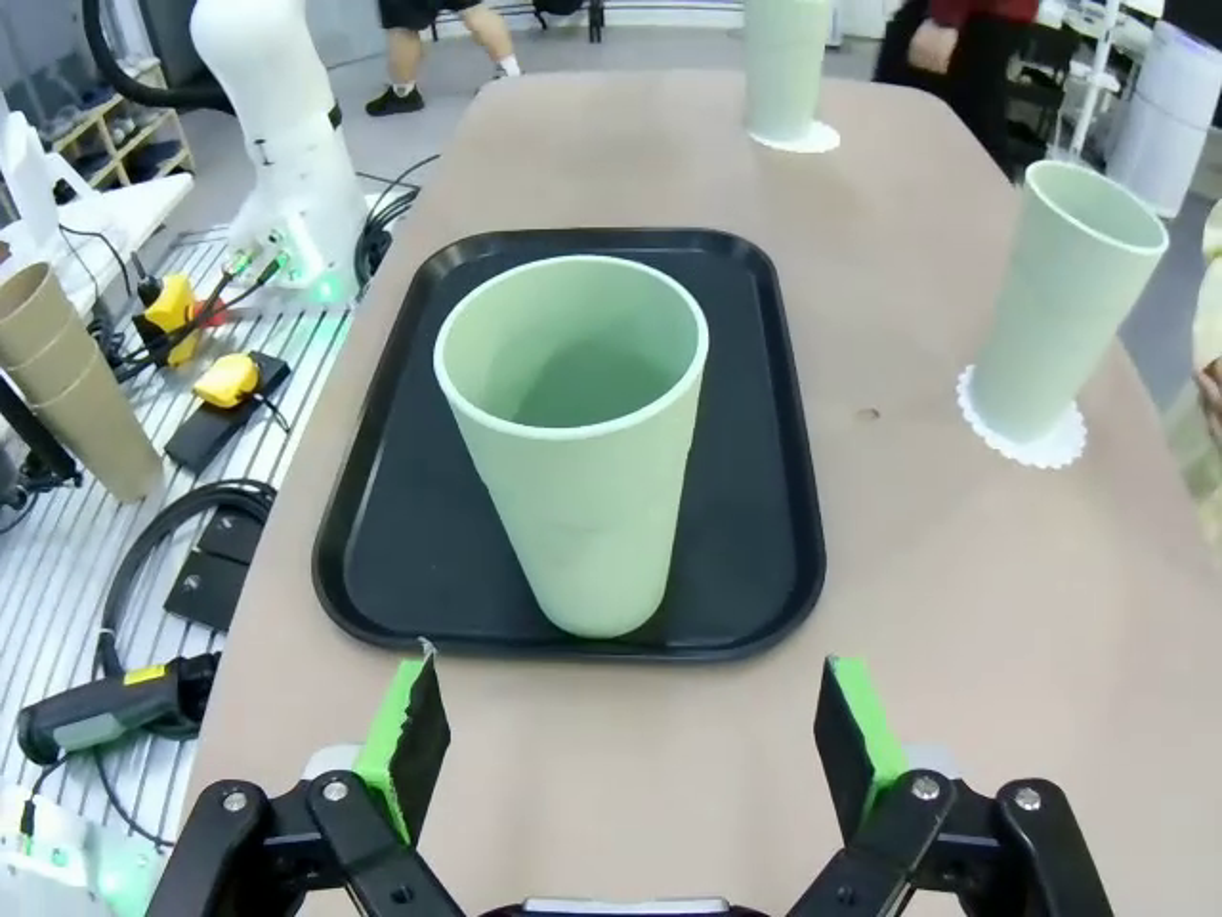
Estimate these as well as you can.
Would you advise leaving a smaller empty area for the black tray near (413, 554) than for the tray cup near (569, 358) on a desk?
=> No
To crop away whatever lies beyond the cardboard tube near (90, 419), on the side opposite the tray cup, which edge of the image would you trim, left or right?
=> Left
Turning the picture 90 degrees anticlockwise into portrait, which half would hold the cardboard tube, the bottom or top?
=> Bottom
Would pulling the black tray near (413, 554) to the right bring it closer to the centre of the photo?
=> Yes
Cutting a taut straight cable from the camera to each object, which object, the cardboard tube or the tray cup, gets the shorter cable?
=> The tray cup
With a single light equally far from each, which of the black tray near (413, 554) or the tray cup would shade a tinier patch of the surface behind it?
=> The tray cup
